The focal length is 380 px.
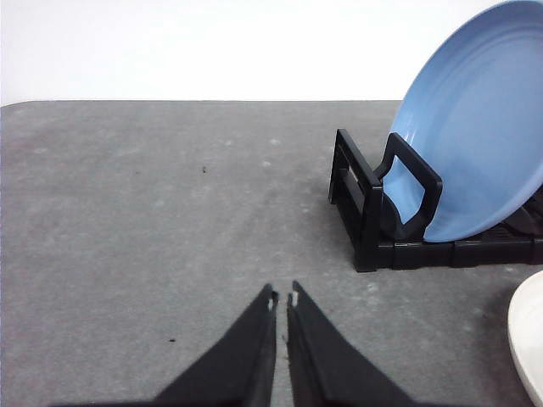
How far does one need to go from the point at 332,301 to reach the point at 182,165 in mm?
273

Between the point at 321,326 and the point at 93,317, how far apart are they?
0.742 feet

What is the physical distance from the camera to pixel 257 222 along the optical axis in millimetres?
372

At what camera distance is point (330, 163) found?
49.1cm

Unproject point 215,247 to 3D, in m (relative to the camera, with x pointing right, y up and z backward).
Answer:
(-0.058, -0.039, -0.336)

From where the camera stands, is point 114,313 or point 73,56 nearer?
point 114,313

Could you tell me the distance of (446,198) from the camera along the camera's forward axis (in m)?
0.340

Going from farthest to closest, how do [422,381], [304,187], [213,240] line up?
[304,187] → [213,240] → [422,381]

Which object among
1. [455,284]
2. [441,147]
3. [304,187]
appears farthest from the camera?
[304,187]

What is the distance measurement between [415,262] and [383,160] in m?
0.119

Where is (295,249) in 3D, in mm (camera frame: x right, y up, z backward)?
(11, -41, -338)

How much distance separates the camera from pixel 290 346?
0.343 feet

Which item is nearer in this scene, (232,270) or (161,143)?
(232,270)

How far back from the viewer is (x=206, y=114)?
0.636 meters

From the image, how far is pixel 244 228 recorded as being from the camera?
362 mm

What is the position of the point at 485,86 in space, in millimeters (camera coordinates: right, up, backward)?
(173, 99, -330)

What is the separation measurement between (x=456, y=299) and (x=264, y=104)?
502 mm

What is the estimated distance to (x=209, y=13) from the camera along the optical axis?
641mm

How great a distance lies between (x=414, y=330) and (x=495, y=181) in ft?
0.416

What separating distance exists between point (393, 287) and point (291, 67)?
50.6 centimetres

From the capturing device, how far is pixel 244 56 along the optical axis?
26.75 inches

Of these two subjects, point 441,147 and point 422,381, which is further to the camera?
point 441,147

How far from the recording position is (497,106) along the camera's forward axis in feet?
1.021
